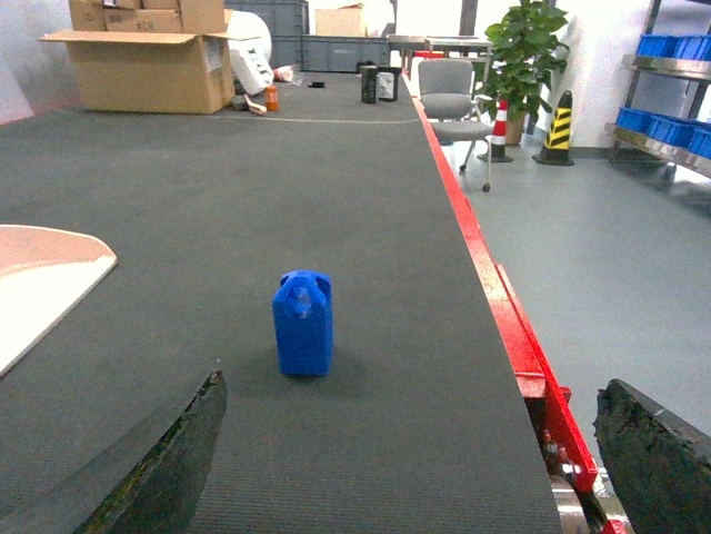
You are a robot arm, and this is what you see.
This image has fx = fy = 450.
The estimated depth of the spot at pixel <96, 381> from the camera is 40 cm.
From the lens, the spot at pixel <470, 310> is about 51 cm away.
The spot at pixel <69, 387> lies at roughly 40 cm from the camera.
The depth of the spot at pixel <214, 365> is 43 cm.
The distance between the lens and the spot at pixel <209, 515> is 30 cm.
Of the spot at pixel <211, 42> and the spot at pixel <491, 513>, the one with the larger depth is the spot at pixel <211, 42>.
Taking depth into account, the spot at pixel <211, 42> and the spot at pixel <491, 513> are 167 cm apart.
